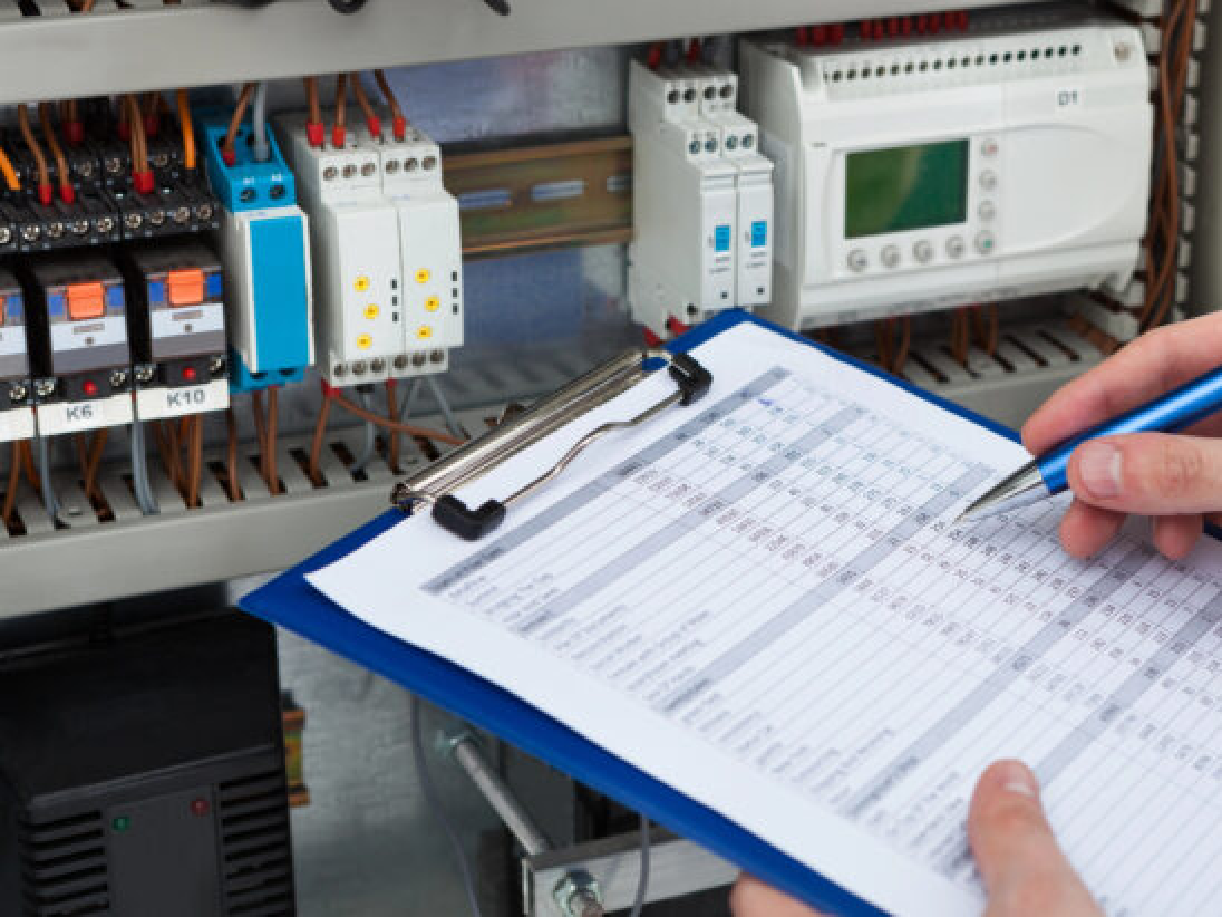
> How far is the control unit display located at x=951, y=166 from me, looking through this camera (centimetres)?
94.9 cm
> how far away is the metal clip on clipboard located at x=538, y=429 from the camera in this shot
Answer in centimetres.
78.0 cm
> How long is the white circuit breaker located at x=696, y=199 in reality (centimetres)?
8.2 cm
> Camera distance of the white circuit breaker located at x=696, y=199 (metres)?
0.915 m
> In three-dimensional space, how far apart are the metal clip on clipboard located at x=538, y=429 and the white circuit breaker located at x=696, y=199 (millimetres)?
158 mm
